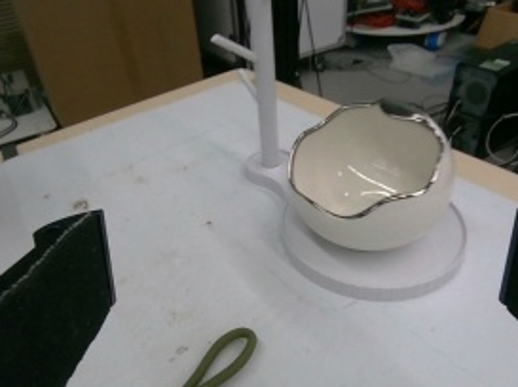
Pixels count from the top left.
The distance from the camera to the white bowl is 0.375 metres.
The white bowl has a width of 0.127 metres.
